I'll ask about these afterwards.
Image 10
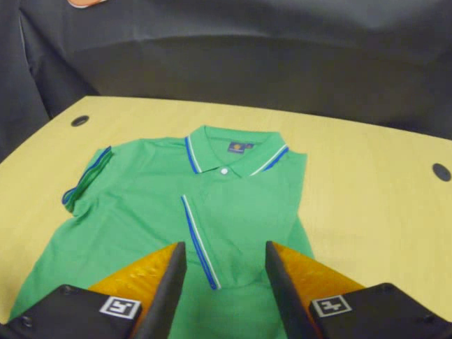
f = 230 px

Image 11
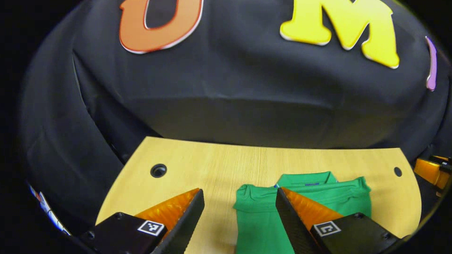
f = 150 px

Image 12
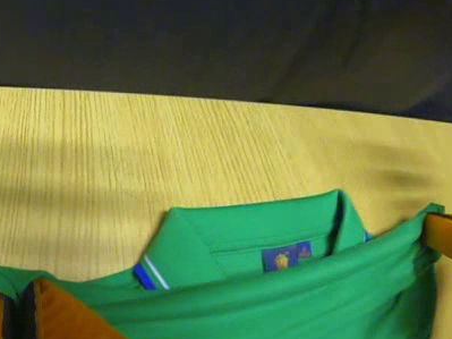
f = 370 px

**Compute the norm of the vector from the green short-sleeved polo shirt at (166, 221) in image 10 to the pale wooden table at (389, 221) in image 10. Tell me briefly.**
31 cm

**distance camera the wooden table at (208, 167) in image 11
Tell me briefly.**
That's 39 cm.

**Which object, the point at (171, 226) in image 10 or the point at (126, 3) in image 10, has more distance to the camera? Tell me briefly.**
The point at (126, 3) in image 10 is farther.

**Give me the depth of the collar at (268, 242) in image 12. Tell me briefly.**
Roughly 22 cm from the viewpoint.

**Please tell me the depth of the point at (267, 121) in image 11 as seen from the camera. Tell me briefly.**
About 38 cm from the camera.

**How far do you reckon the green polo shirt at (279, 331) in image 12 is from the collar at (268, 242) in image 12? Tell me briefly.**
Around 6 cm.

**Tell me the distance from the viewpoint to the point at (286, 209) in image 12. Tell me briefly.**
I'd say 24 cm.

